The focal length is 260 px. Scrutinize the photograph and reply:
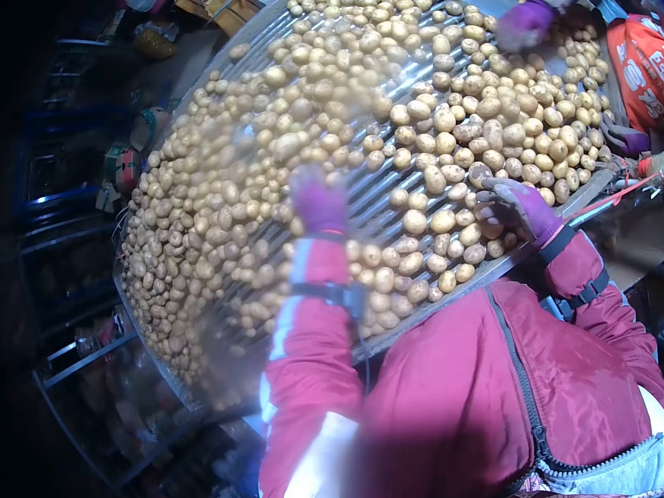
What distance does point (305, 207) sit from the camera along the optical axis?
18.69 inches

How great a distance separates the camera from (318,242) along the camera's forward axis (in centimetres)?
40.2

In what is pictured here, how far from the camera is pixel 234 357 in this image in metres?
0.76

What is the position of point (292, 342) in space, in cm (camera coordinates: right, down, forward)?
(-5.7, 12.7, 33.0)

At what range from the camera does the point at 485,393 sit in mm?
152

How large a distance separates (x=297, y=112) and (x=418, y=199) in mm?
328

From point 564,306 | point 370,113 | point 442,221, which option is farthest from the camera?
point 370,113

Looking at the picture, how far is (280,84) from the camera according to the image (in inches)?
21.47

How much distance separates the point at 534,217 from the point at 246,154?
66.2 centimetres

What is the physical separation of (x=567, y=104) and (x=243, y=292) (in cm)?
95.8

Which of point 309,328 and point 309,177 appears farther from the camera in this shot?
point 309,177

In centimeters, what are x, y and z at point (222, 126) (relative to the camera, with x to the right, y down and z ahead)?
(-31.2, -33.5, 60.2)

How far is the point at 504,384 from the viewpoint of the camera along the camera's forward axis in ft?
0.49

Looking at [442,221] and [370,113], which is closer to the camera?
[442,221]

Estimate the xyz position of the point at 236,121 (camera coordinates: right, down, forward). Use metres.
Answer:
(-0.270, -0.341, 0.596)

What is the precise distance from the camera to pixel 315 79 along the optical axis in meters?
0.48

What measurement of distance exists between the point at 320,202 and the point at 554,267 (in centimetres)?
40.1

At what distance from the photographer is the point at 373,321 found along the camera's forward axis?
1.810 ft

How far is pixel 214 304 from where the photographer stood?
2.468ft

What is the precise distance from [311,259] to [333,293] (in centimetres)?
6.3

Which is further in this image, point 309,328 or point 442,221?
point 442,221

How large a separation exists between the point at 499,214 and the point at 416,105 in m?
0.28

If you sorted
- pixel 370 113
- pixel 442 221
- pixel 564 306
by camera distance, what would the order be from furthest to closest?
1. pixel 370 113
2. pixel 442 221
3. pixel 564 306
